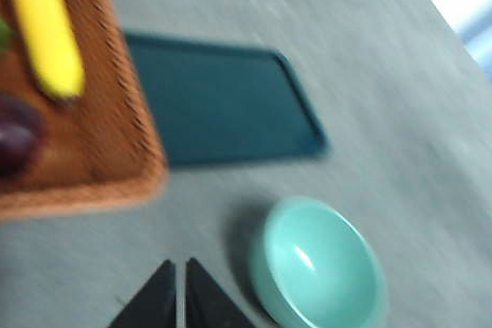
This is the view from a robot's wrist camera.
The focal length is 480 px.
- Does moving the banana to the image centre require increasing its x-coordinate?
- Yes.
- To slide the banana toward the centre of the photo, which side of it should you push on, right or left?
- Left.
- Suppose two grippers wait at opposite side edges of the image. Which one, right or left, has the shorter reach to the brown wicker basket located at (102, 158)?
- Left.
